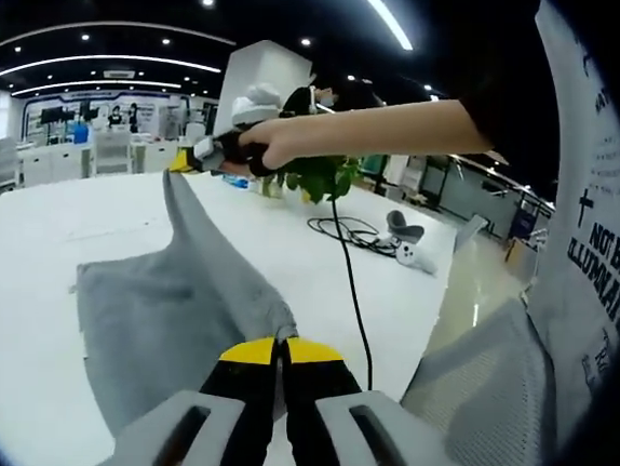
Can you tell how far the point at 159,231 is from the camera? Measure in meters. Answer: around 0.440 meters
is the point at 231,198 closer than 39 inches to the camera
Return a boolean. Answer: true
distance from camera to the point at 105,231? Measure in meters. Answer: around 0.360 meters
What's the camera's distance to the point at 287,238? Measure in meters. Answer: around 0.592 meters
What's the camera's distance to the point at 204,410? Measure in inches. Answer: around 1.9 inches
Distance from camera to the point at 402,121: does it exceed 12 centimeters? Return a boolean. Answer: true
